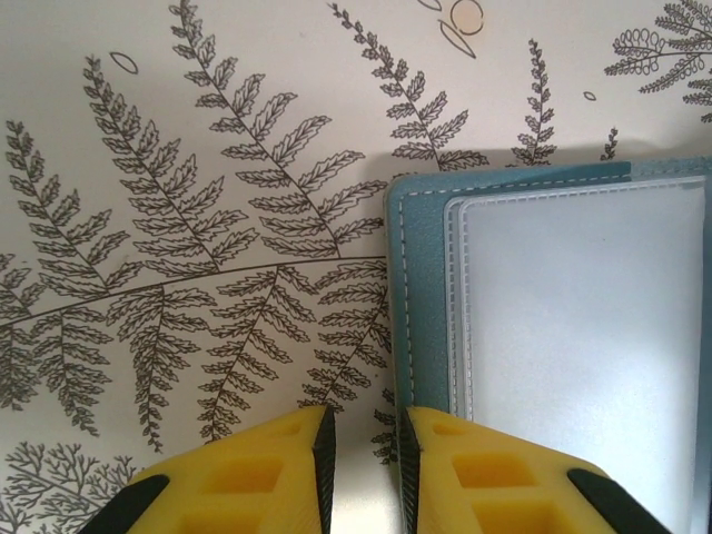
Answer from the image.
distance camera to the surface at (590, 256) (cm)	10
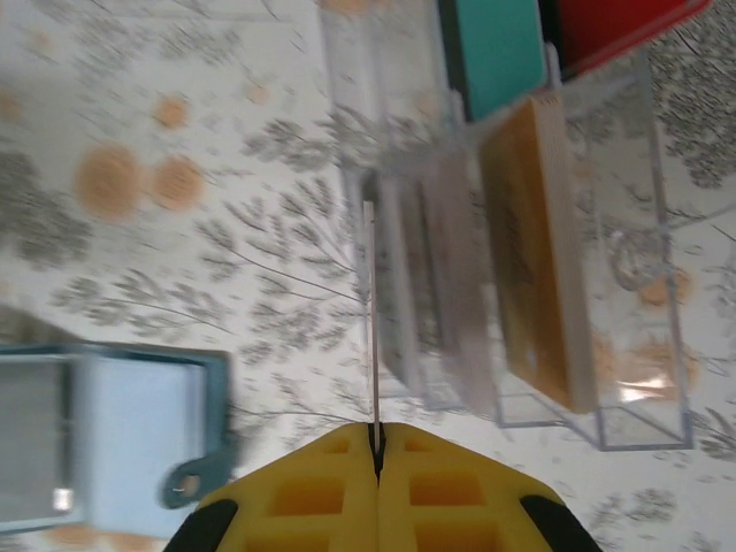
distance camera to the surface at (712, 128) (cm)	20
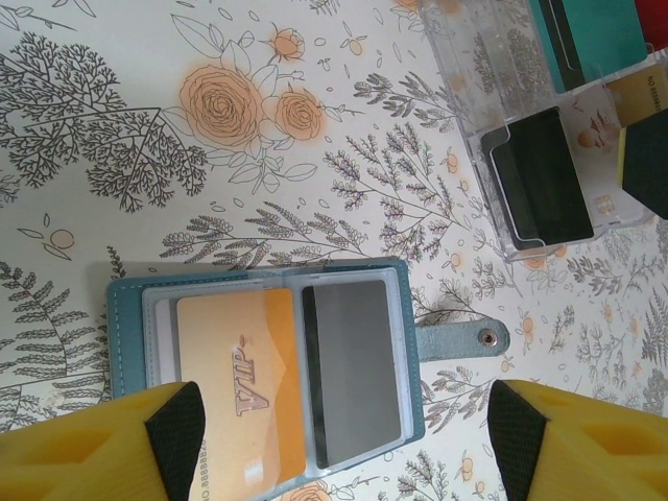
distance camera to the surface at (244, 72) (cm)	20
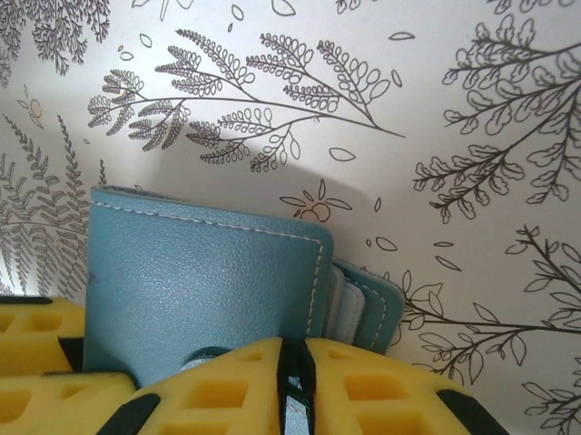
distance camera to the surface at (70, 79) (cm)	13
